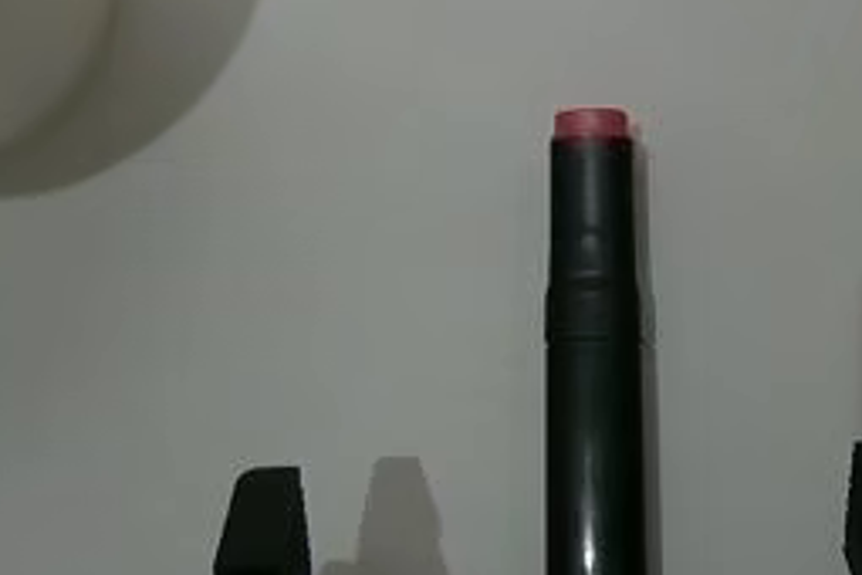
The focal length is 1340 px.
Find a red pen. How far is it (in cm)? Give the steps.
Pixel: (589, 312)
Endpoints: (544, 438), (645, 437)
Span in pixels = √((645 - 544)² + (438 - 437)²) = 101 px
True span ≈ 1.5 cm
Distance = focal length · true span / span in pixels = 1340 · 1.5 / 101 = 19.9 cm
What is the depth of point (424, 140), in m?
0.229
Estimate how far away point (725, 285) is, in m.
0.218
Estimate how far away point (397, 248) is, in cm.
22.5
